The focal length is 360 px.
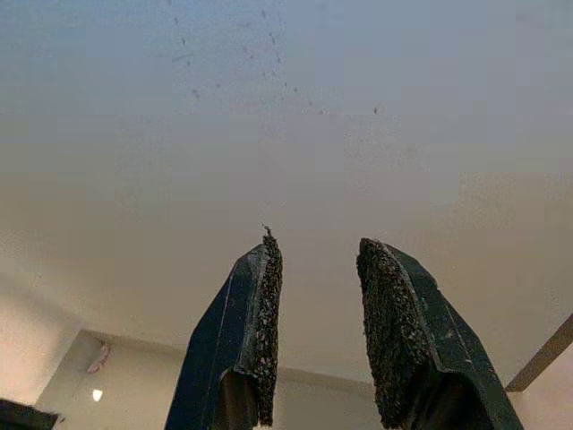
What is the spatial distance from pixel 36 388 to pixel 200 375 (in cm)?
106.3

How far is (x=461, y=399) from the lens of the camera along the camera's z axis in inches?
2.58

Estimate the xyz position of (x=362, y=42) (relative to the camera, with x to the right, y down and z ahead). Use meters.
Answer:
(0.042, -0.095, 0.205)

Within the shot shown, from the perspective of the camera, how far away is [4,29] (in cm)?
25.9

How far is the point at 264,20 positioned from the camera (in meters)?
0.211

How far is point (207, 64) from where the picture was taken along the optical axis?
240 millimetres

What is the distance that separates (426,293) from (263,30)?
7.51 inches

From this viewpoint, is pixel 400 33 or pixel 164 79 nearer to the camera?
pixel 400 33

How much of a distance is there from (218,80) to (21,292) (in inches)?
32.28

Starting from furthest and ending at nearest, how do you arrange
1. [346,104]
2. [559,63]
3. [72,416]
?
[72,416], [346,104], [559,63]

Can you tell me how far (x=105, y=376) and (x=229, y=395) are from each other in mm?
1012

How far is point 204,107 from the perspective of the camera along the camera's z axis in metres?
0.266

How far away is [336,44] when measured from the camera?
0.210 m

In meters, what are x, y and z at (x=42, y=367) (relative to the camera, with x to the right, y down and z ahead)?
(-0.599, 0.388, 0.868)

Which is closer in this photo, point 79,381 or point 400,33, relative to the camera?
point 400,33

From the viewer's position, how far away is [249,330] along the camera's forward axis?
73mm

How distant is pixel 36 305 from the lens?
826 millimetres

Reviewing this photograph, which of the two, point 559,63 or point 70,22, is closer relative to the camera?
point 559,63

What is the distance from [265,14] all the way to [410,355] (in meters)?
0.201

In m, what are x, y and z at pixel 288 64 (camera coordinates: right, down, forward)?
(0.000, -0.091, 0.226)

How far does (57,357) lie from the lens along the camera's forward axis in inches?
35.31

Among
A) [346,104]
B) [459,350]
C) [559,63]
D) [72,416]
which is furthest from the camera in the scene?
[72,416]

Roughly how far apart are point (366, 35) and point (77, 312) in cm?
84.7
